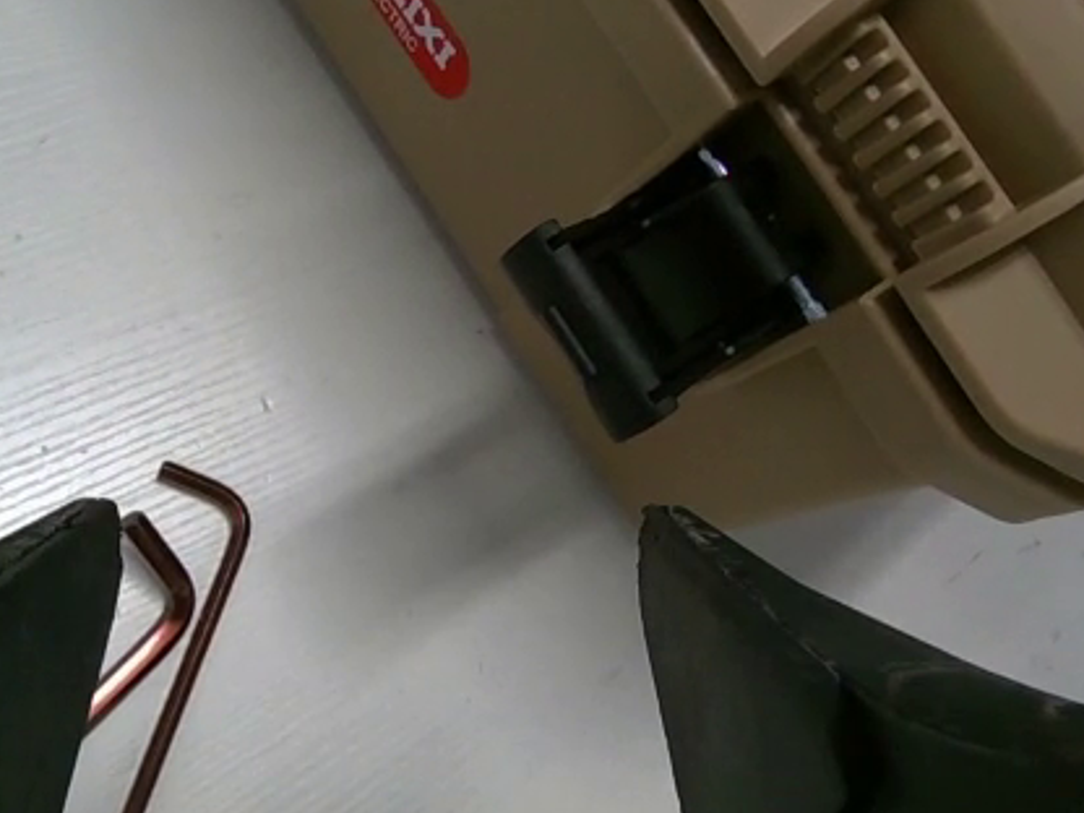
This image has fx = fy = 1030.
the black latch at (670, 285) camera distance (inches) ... 8.9
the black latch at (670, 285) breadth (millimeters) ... 54
